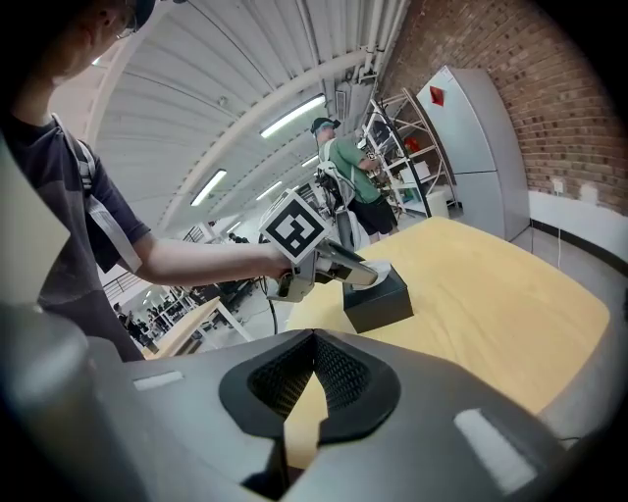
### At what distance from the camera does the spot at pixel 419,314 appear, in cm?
22.8 cm

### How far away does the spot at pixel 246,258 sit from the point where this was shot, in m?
0.209 m

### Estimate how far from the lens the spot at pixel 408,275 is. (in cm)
32.8 cm

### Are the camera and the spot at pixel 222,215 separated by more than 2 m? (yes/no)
yes

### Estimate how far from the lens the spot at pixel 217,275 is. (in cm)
21.0 cm

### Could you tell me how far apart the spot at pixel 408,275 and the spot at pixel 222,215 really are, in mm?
5710 mm

